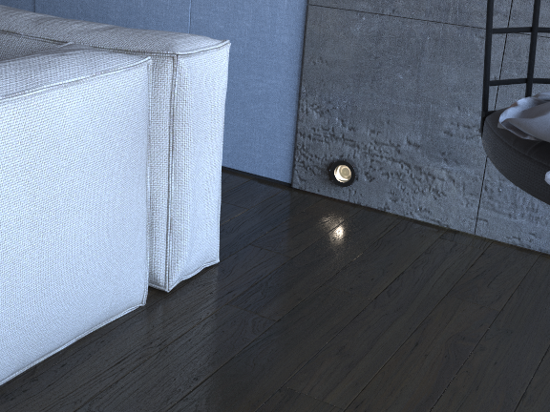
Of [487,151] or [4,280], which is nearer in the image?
[487,151]

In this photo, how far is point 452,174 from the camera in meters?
2.79

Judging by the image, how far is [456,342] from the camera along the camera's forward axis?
2.15 metres

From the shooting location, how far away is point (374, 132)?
2.88 m

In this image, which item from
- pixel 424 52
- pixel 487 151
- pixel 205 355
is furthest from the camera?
pixel 424 52

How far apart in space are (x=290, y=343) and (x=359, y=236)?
742 mm

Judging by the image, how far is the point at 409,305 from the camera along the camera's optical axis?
2318 mm

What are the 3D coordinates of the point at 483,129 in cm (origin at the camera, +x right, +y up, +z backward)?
(39, 14, -160)

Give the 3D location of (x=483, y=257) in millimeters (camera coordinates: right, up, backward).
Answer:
(639, -158, -2658)

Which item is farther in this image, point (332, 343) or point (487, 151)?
point (332, 343)

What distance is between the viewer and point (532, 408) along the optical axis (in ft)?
6.28

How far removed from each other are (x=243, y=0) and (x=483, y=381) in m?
1.62

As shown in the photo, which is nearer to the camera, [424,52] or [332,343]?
[332,343]

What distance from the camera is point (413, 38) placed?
272 centimetres

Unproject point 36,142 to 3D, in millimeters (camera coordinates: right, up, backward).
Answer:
(-478, 127, -1671)

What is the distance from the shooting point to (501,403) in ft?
6.30

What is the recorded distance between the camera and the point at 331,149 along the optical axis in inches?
117

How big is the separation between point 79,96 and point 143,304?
64 cm

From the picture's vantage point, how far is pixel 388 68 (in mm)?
2789

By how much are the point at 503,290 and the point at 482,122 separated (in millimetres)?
939

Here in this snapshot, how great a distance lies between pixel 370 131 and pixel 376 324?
0.88 metres

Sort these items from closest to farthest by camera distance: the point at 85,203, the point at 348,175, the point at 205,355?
the point at 85,203 < the point at 205,355 < the point at 348,175

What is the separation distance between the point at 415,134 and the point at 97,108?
130 cm
